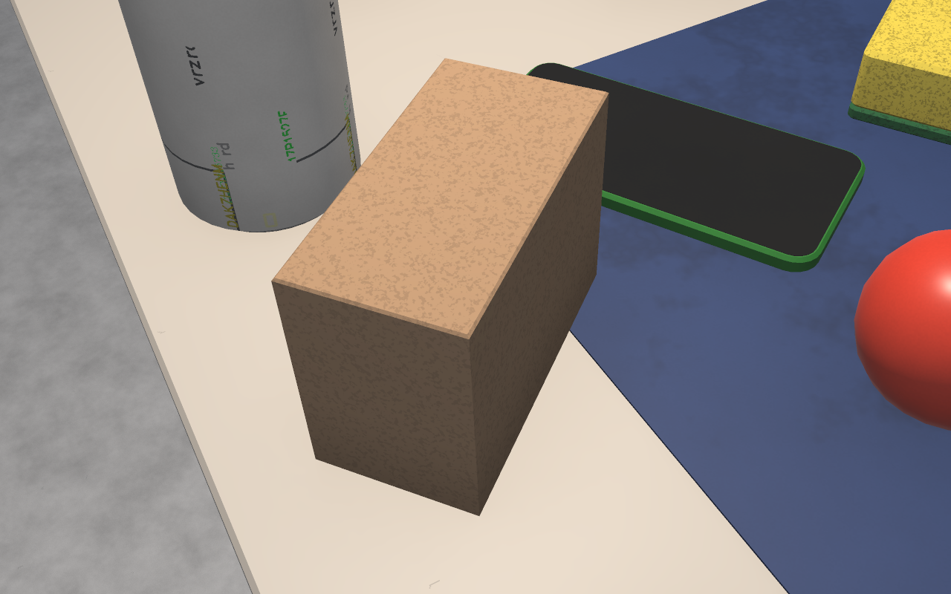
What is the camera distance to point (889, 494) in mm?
330

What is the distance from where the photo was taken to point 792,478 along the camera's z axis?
0.336 metres

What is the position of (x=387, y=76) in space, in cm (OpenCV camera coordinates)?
(-4.3, -10.7, 50.4)

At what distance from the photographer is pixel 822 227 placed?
40.5 cm

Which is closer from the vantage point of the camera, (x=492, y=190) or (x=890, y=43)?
(x=492, y=190)

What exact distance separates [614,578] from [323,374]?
0.351 ft

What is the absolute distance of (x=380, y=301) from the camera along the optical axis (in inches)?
10.95

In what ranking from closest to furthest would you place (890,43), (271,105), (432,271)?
(432,271) → (271,105) → (890,43)

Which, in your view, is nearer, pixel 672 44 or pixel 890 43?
pixel 890 43

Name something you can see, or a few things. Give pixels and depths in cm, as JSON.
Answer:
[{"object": "box", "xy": [447, 281], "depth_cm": 28.3}]

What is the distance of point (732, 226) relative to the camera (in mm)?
408

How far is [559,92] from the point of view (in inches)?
13.45

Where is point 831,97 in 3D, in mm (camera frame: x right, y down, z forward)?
(164, -92, 478)

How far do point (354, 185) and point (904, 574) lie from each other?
20.1cm

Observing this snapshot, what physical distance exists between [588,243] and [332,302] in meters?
0.123

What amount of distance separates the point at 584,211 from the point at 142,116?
242 millimetres

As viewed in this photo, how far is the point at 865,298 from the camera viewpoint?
337 mm

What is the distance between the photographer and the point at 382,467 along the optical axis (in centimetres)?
33.2
